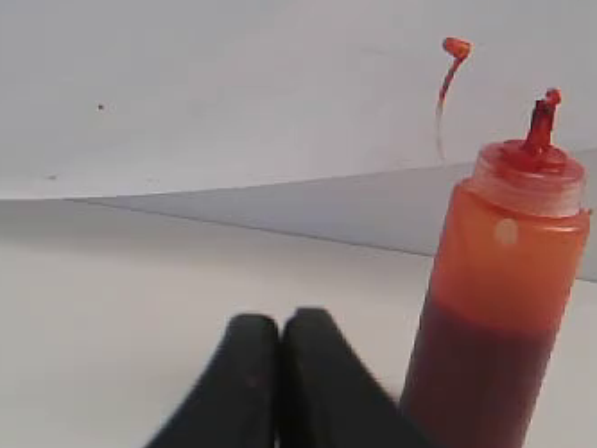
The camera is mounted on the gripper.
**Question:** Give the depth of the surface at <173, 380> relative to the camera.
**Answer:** around 50.9 cm

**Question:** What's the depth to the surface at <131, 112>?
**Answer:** around 60.4 cm

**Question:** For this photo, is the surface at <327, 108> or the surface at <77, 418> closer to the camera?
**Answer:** the surface at <77, 418>

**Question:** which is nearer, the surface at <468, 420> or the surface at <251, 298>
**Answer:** the surface at <468, 420>

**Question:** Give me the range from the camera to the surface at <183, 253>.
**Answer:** around 65.6 cm

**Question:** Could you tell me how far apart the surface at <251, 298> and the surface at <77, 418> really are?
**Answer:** around 17.7 cm

